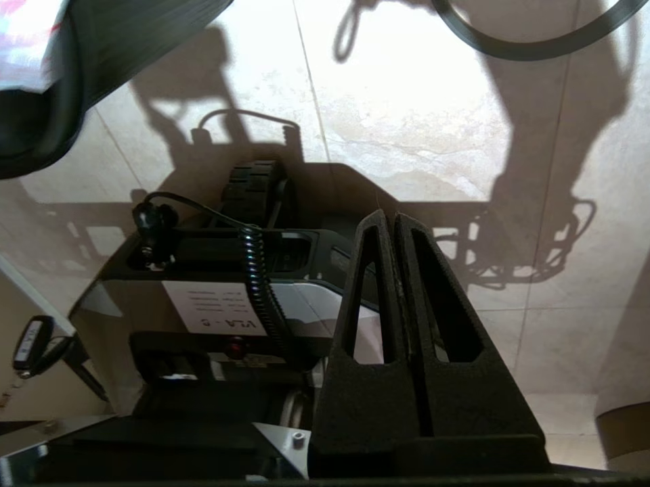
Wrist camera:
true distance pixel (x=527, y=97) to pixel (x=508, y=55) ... 6.0 cm
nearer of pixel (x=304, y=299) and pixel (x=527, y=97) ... pixel (x=304, y=299)
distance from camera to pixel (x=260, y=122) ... 58.9 cm
